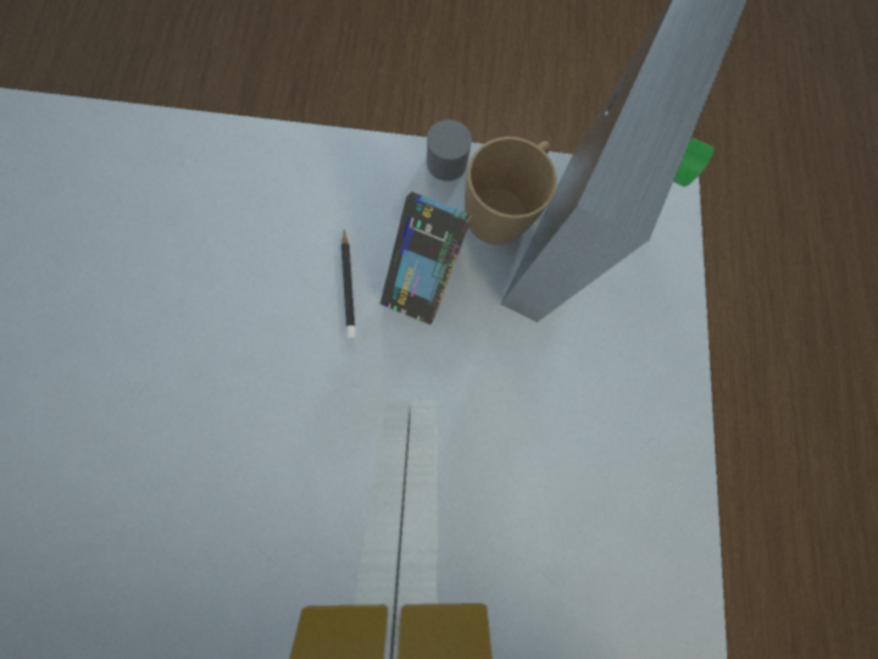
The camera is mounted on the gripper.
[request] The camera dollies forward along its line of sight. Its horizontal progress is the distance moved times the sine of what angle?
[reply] ~12 degrees
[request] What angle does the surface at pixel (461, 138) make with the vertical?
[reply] ~90 degrees
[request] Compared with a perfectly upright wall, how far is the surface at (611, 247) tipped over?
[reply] ~0 degrees
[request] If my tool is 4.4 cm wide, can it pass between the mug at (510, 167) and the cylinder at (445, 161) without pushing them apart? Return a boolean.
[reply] false
